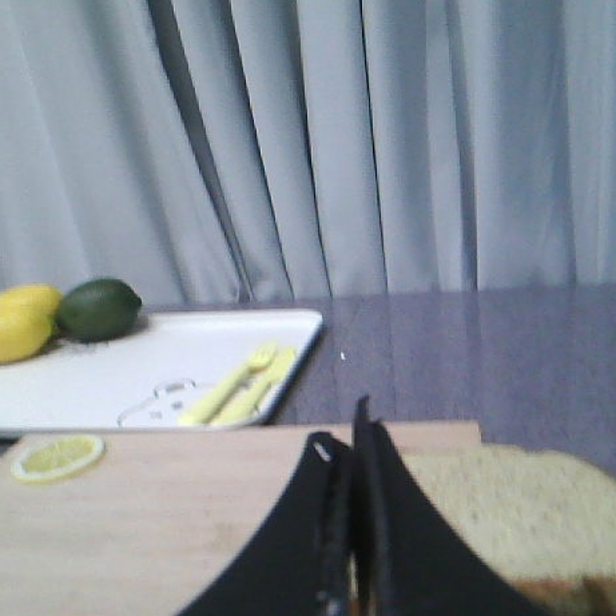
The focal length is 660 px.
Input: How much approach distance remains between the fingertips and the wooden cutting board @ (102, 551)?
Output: 176 millimetres.
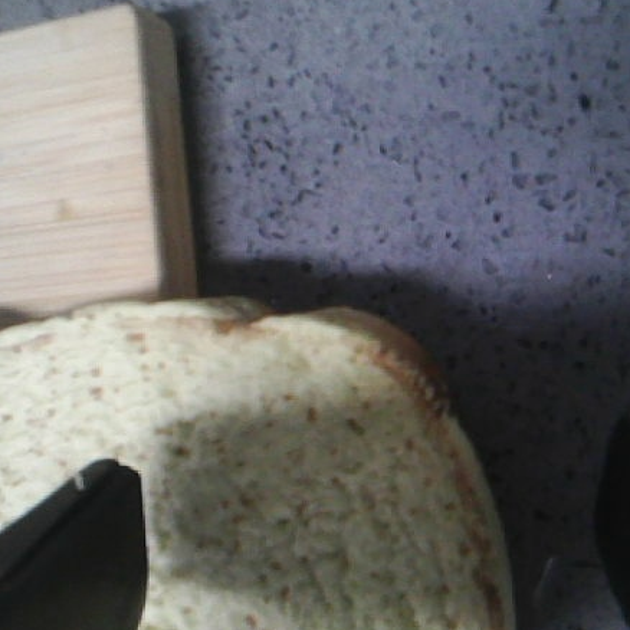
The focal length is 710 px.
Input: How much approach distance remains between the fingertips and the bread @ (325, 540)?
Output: 7 millimetres.
